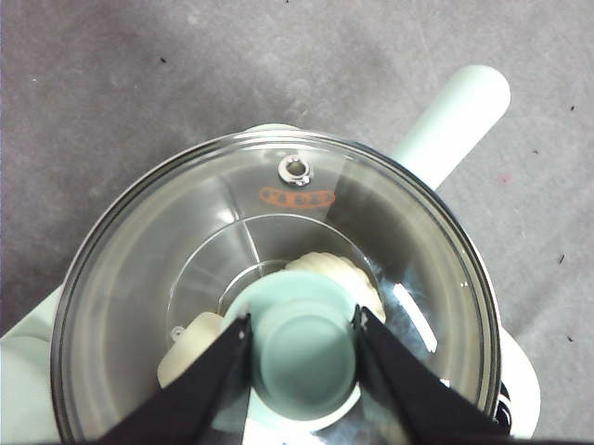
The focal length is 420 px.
Query: Which lies at a shorter distance from the camera: the smooth bun at column 191, row 343 or the spot at pixel column 270, row 353? Tell me briefly.
Result: The spot at pixel column 270, row 353, by the look of it.
Query: how far away is the spot at pixel column 350, row 412 from the camera in this shot
(Unit: cm) Tell me briefly.
Result: About 16.6 cm from the camera.
Query: Depth comparison between the spot at pixel column 541, row 223 and the spot at pixel column 187, row 222: which is farther? Tell me briefly.
Result: The farther one is the spot at pixel column 541, row 223.
